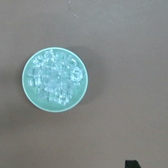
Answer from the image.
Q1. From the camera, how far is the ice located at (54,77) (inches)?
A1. 20.0 inches

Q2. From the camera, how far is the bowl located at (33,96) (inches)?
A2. 19.9 inches

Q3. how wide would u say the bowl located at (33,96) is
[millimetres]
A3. 136 millimetres

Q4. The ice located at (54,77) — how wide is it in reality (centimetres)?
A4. 10.7 centimetres

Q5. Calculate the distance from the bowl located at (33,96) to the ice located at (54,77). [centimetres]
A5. 6.0 centimetres

